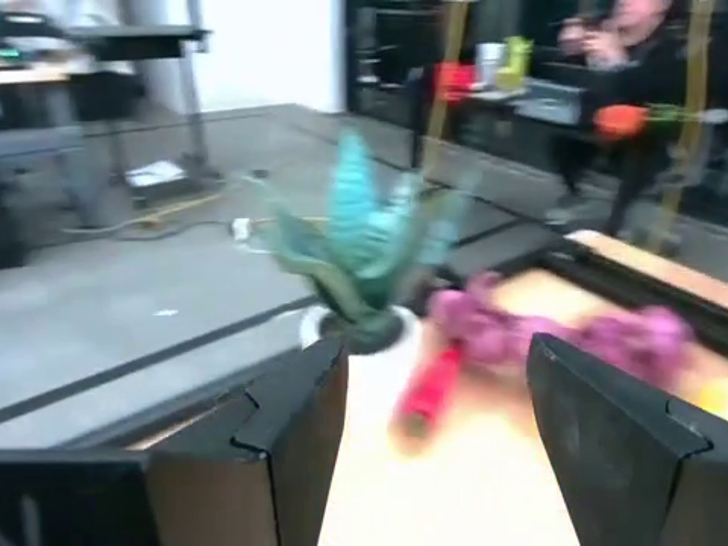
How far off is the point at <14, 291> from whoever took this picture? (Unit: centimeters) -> Estimated at 212.1 cm.
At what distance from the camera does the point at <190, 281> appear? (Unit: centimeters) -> The point at <190, 281> sits about 211.8 cm away.
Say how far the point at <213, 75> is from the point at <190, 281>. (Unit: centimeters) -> The distance is about 213.3 cm.
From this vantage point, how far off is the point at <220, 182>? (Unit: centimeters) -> It's about 305.8 cm away.
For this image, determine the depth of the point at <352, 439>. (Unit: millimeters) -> The point at <352, 439> sits about 416 mm away.
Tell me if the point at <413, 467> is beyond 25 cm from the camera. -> Yes
